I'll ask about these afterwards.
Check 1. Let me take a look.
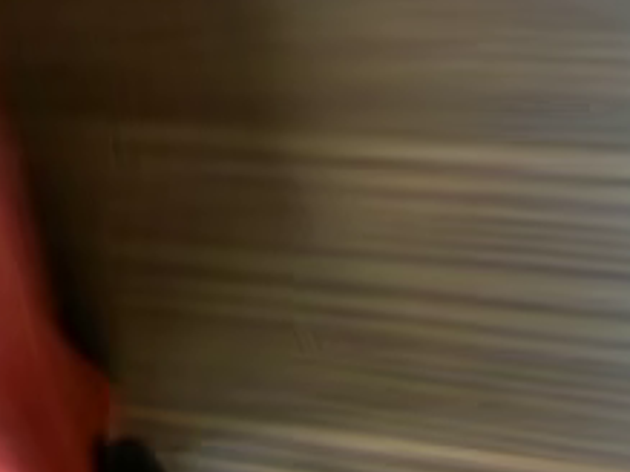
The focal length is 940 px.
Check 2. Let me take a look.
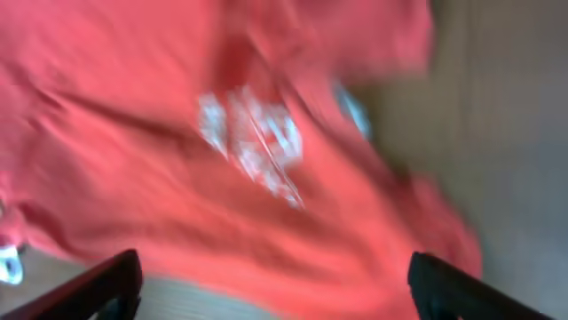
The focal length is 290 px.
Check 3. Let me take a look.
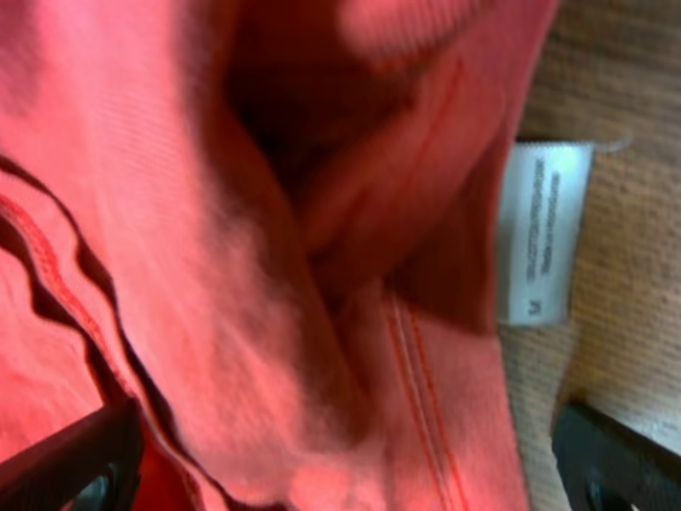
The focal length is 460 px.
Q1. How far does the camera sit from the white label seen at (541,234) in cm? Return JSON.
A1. {"value_cm": 8.0}

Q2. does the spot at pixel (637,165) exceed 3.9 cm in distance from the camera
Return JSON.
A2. {"value": true}

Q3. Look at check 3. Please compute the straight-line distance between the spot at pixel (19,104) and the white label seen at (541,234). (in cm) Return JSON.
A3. {"value_cm": 10.0}

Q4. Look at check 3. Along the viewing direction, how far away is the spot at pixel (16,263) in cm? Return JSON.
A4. {"value_cm": 10.7}

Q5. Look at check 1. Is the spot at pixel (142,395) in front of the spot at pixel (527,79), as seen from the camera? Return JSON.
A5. {"value": false}

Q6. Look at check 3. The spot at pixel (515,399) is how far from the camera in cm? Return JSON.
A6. {"value_cm": 9.6}

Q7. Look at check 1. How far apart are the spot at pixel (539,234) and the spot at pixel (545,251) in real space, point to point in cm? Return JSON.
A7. {"value_cm": 0.2}

